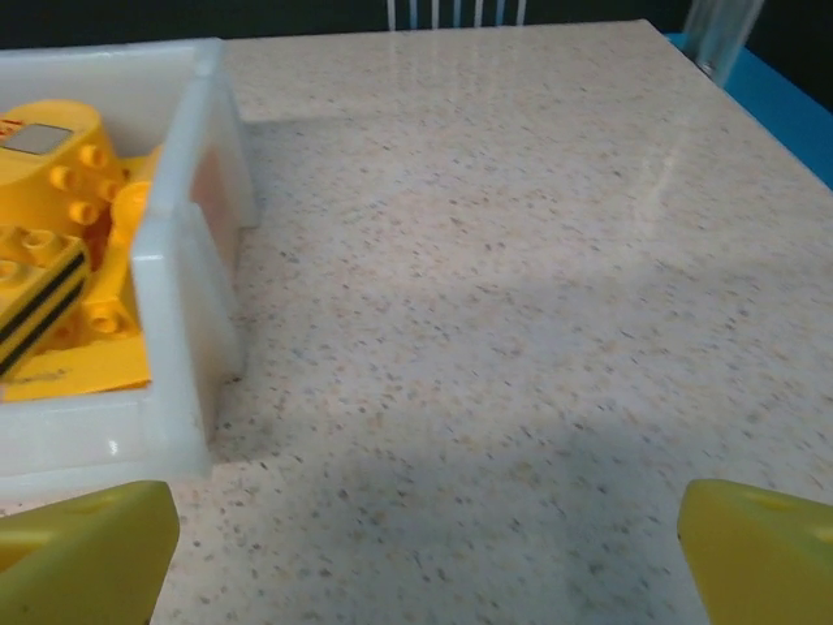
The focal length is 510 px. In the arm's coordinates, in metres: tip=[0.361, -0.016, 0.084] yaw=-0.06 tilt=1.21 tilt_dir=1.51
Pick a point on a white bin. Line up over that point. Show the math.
White bin: at (168, 327)
Spot straight below the gripper: (424, 610)
Error right in the picture ≈ -0.069 m
Error up in the picture ≈ 0.053 m
Picture right, in the arm's axes = (cos(yaw), sin(yaw)) = (cos(-0.06), sin(-0.06)) = (0.998, -0.060)
Picture up, in the arm's axes = (-sin(yaw), cos(yaw)) = (0.060, 0.998)
Move = error right · picture right + error up · picture up = -0.069 · (0.998, -0.060) + 0.053 · (0.060, 0.998) = (-0.066, 0.057) m
Goal = tip + move = (0.361, -0.016) + (-0.066, 0.057) = (0.295, 0.041) m
Distance to move = √((-0.066)² + 0.057²) = 0.087 m
Lined up to begin with (within 0.02 m)? 0.087 ≥ 0.02, so no
